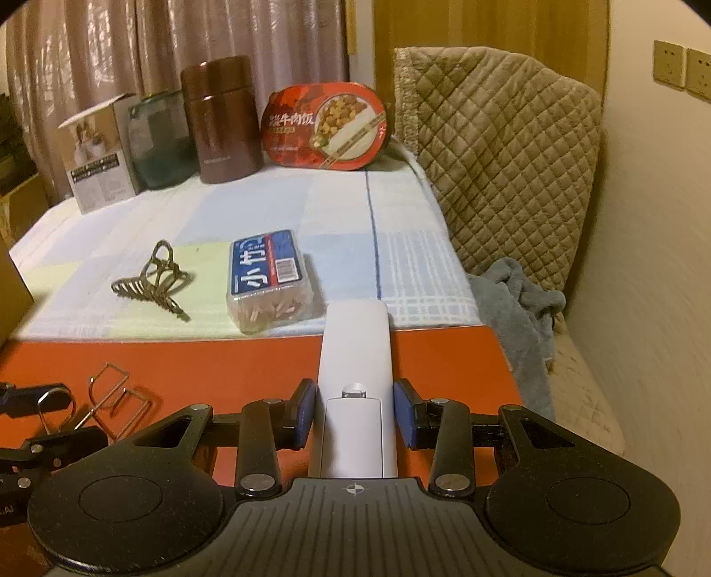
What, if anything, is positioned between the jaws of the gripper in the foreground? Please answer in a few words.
A long white device resembling a remote control
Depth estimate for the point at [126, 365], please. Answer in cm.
From the viewpoint of this photo, the point at [126, 365] is 20.1 centimeters away.
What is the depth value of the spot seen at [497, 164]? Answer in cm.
Measured from the camera, the spot seen at [497, 164] is 51.0 centimeters away.
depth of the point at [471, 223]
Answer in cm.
Measured from the camera, the point at [471, 223] is 57.4 centimeters away.
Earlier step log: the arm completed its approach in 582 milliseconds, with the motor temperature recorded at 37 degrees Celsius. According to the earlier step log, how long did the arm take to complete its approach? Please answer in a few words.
582 milliseconds
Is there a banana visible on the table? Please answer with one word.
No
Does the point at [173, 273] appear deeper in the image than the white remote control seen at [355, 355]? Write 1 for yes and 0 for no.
1
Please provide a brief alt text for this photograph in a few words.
Robot gripper at a cluttered dining table
